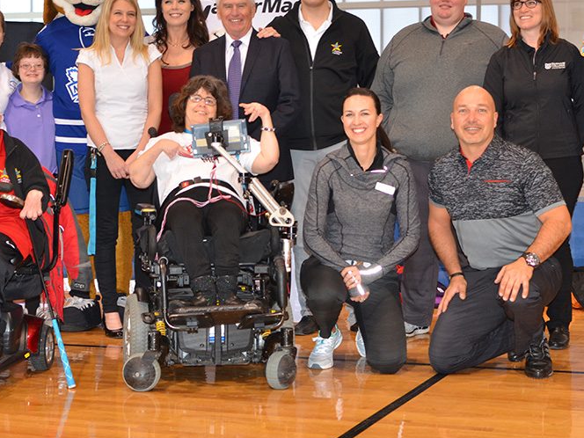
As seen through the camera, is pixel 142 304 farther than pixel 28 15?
No

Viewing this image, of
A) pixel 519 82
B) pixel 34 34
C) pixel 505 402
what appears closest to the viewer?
pixel 505 402

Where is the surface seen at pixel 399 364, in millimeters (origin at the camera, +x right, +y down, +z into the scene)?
(401, 541, 3845)

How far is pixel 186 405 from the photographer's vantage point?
3.36 meters

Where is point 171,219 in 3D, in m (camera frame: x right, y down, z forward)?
(-0.42, 0.00, 3.60)

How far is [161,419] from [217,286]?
579 mm

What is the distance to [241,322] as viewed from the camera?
3.51 metres

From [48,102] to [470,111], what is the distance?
7.25 feet

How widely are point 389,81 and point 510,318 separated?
1321 mm

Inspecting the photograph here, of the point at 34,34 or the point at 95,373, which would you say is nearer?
the point at 95,373

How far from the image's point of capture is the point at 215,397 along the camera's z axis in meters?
3.49

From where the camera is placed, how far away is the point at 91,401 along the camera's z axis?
11.3 feet

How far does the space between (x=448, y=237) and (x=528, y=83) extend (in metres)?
0.73

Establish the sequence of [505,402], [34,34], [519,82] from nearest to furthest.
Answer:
[505,402], [519,82], [34,34]

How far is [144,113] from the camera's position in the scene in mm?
4774

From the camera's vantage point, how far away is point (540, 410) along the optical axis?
326 centimetres

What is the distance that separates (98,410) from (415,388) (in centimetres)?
109

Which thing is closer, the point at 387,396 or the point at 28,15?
the point at 387,396

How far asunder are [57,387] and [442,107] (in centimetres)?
198

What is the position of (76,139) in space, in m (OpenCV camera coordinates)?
(-1.04, -0.38, 4.97)

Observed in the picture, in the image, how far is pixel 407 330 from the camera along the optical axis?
4614 mm

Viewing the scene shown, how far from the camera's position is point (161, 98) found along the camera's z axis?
4.76m

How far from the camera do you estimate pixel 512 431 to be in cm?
299
